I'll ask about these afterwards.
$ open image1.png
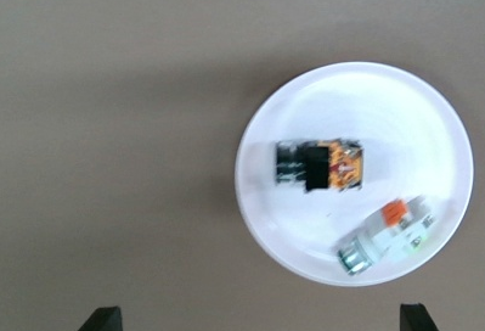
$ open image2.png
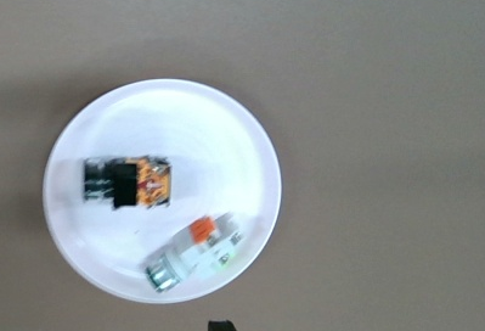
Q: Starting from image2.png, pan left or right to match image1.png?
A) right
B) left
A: B)
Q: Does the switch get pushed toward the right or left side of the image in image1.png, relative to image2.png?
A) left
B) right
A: B)
